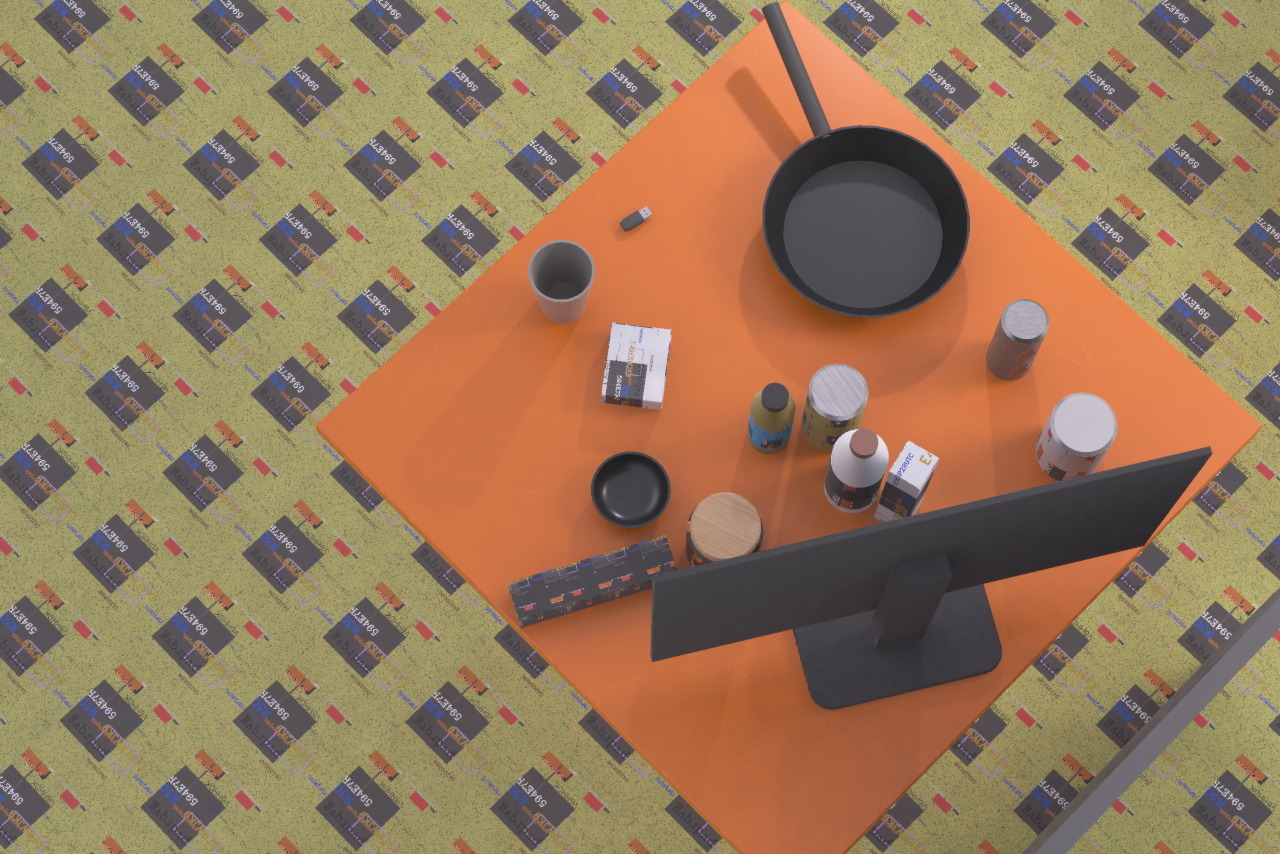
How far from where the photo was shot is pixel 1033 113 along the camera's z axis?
3895mm

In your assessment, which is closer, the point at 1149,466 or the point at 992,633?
the point at 1149,466

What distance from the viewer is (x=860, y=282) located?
291.7 cm

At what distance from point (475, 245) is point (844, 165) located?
39.09 inches

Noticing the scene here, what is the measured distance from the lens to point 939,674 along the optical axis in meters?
2.769

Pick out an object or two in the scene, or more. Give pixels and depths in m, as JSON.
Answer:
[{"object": "can", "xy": [1076, 436], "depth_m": 2.749}, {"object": "monitor", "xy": [902, 578], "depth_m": 2.524}]

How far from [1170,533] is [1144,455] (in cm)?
86.5

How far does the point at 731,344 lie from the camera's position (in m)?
2.897

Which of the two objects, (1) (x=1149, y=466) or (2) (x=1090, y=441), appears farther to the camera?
(2) (x=1090, y=441)

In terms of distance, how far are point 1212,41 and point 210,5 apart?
157.2cm

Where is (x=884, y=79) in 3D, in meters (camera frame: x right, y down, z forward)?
(0.381, -0.541, 3.912)

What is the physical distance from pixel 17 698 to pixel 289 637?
0.397 meters

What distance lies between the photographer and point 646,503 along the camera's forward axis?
283.4 cm

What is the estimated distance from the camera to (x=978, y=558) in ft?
8.522

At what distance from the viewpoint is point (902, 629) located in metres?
2.714

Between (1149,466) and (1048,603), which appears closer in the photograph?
(1149,466)

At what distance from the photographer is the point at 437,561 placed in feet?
12.047

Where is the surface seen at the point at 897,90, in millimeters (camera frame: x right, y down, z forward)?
(400, -523, 3906)
